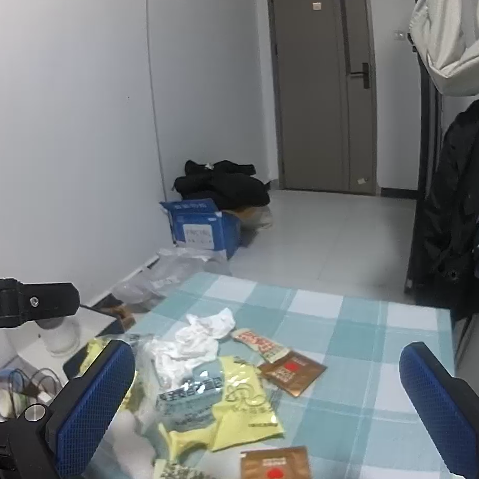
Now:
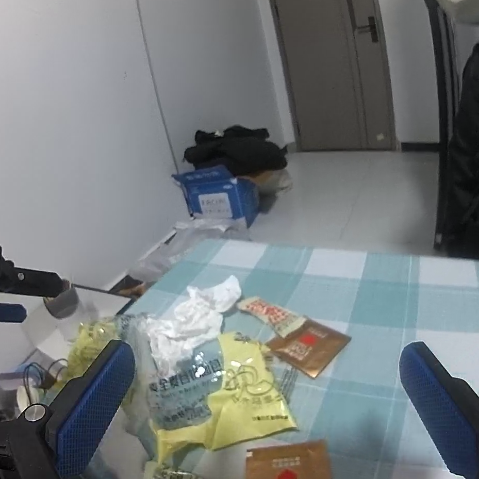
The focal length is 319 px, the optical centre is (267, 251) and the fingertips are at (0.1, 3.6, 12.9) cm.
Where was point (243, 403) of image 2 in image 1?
[242, 412]
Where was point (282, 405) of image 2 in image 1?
[273, 415]
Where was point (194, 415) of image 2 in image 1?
[200, 420]
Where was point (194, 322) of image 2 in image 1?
[194, 346]
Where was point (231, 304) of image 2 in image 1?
[226, 333]
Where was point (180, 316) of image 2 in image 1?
[181, 339]
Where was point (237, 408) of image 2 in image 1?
[236, 416]
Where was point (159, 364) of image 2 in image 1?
[163, 379]
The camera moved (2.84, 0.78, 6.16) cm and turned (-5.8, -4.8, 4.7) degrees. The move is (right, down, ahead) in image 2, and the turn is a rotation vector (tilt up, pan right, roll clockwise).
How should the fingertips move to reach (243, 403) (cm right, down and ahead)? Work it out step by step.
Same point in image 1: (242, 412)
Lens distortion: large, but it mostly cancels out here
Without the rotation = (242, 412) rotated by (5.8, 4.8, -4.7) degrees = (281, 374)
Parallax in x = 281 - 243 = 38 px
Pixels from centre = 281 - 267 = 14 px
Depth = (focal length · move right - pixels from centre · move ahead) / parallax = (319 · 2.84 - 14 · 6.16) / 38 = (905.96 - 86.24) / 38 = 819.72 / 38 = 21.6 cm
Right of the camera ≈ -1.8 cm
Down from the camera ≈ 11.1 cm
From the fingertips = (right, down, depth) - fingertips = (-1.8, 11.1, 21.6) - (0.1, 3.6, 12.9) = (-1.9, 7.5, 8.7) cm
Between the fingers? no
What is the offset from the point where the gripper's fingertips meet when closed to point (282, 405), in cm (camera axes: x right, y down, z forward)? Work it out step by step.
Same point in image 1: (273, 415)
Lens distortion: too large to triangulate
Depth ≈ 21.2 cm
Right of the camera ≈ 1.1 cm
Down from the camera ≈ 11.1 cm
From the fingertips = (right, down, depth) - fingertips = (1.1, 11.1, 21.2) - (0.1, 3.6, 12.9) = (1.0, 7.5, 8.3) cm
Between the fingers? no
